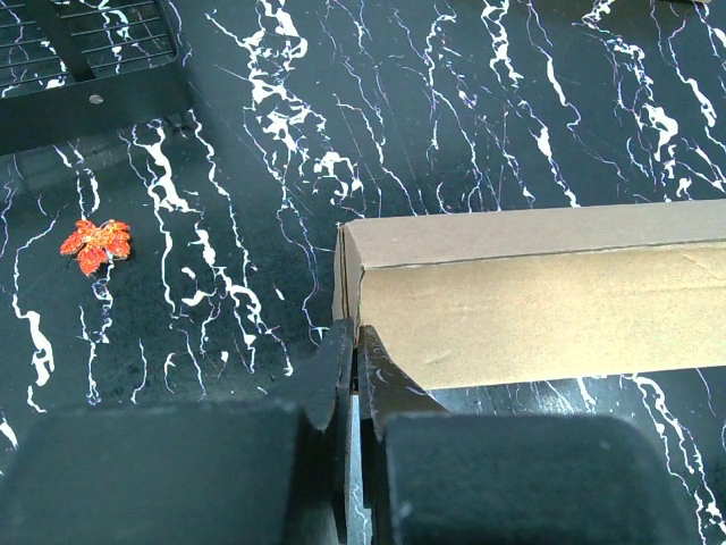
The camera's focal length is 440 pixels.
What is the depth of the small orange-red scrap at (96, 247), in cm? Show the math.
True size ≈ 4.7 cm
Edge pixels: (60, 247), (129, 247)
Size in the image = 129 - 60 = 69 px
Distance from the camera = focal length * true size / size in the image = 440 * 4.7 / 69 = 30.0 cm
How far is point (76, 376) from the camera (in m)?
0.303
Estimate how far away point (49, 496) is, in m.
0.035
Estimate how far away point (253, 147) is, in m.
0.356
